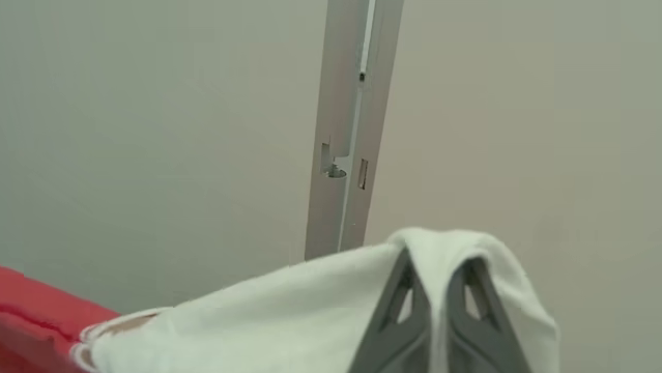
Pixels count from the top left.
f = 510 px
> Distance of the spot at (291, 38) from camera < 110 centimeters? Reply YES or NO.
YES
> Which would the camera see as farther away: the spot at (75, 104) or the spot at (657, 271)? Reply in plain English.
Of the spot at (75, 104) and the spot at (657, 271), the one farther from the camera is the spot at (75, 104).
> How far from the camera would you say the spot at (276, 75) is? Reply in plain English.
From where the picture was taken, the spot at (276, 75) is about 58.4 centimeters away.
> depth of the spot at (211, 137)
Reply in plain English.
Along the camera's viewing axis, the spot at (211, 137) is 65.7 centimeters out.
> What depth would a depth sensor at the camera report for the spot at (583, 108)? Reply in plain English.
The spot at (583, 108) is at a depth of 43.1 centimeters.
